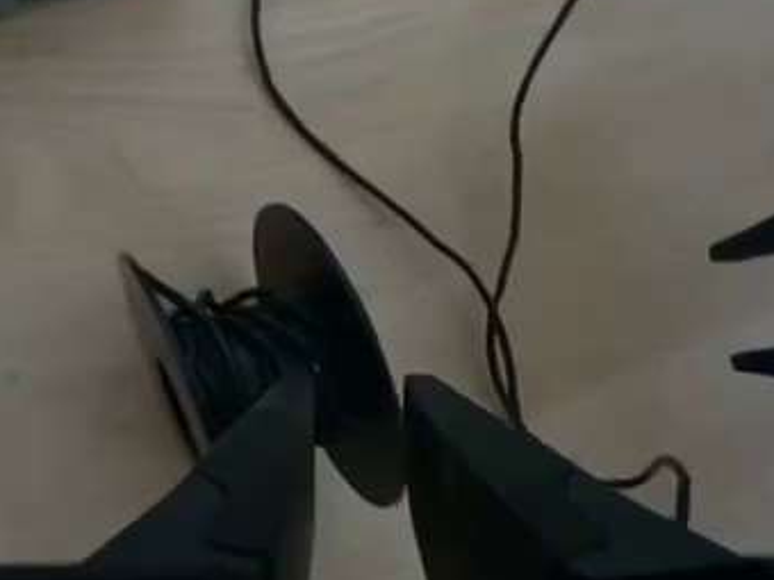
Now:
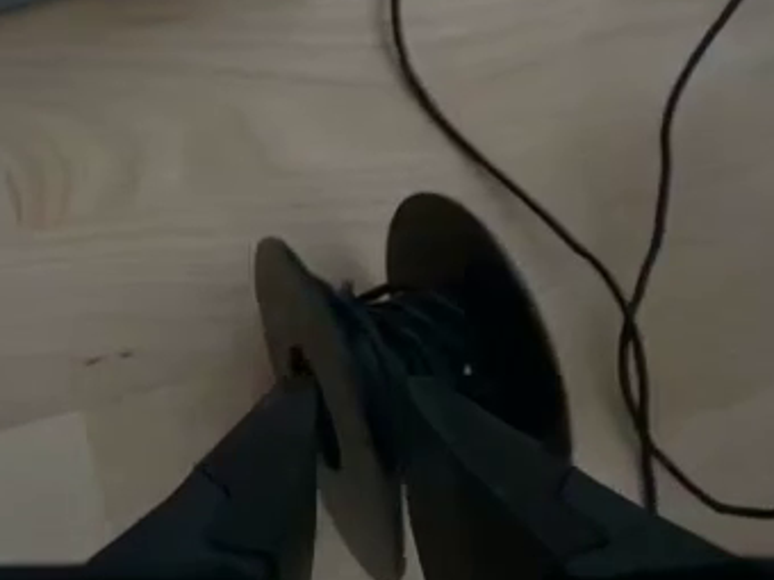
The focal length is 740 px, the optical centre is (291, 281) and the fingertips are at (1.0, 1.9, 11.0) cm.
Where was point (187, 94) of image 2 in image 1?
[56, 123]
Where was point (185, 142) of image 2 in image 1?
[55, 169]
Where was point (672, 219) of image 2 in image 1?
[526, 214]
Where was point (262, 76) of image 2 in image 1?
[129, 102]
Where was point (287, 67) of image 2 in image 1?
[154, 91]
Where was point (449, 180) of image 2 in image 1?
[317, 191]
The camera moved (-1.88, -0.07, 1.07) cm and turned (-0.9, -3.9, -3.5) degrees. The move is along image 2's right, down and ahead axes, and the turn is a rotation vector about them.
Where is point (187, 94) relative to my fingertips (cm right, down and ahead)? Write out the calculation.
In image 1: (56, 123)
Lens distortion: small
Without the rotation = (56, 123) rotated by (0.9, 3.9, 3.5) degrees = (120, 102)
Disparity in x = 120 - 187 = -67 px
Pixels from centre = 120 - 291 = -171 px
Depth = (focal length · move right - pixels from centre · move ahead) / disparity = (740 · (-1.88) - (-171) · 1.07) / (-67) = (-1391.2 - (-182.97)) / (-67) = -1208.23 / (-67) = 18.0 cm
Right of the camera = (x - centre x) · depth / focal length = (187 - 291) · 18.0 / 740 = -2.5 cm
Down from the camera = (y - centre y) · depth / focal length = (94 - 281) · 18.0 / 740 = -4.5 cm
Offset = (right, down, depth) - fingertips = (-2.5, -4.5, 18.0) - (1.0, 1.9, 11.0) = (-3.5, -6.4, 7.0) cm
Is that point where the fingertips would close? no
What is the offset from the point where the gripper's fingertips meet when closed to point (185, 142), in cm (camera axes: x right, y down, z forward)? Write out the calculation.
In image 1: (55, 169)
Lens distortion: small
Without the rotation = (55, 169) rotated by (0.9, 3.9, 3.5) degrees = (116, 147)
Disparity in x = 116 - 185 = -69 px
Pixels from centre = 116 - 291 = -175 px
Depth = (focal length · move right - pixels from centre · move ahead) / disparity = (740 · (-1.88) - (-175) · 1.07) / (-69) = (-1391.2 - (-187.25)) / (-69) = -1203.95 / (-69) = 17.4 cm
Right of the camera = (x - centre x) · depth / focal length = (185 - 291) · 17.4 / 740 = -2.5 cm
Down from the camera = (y - centre y) · depth / focal length = (142 - 281) · 17.4 / 740 = -3.3 cm
Offset = (right, down, depth) - fingertips = (-2.5, -3.3, 17.4) - (1.0, 1.9, 11.0) = (-3.5, -5.2, 6.4) cm
Is that point where the fingertips would close? no
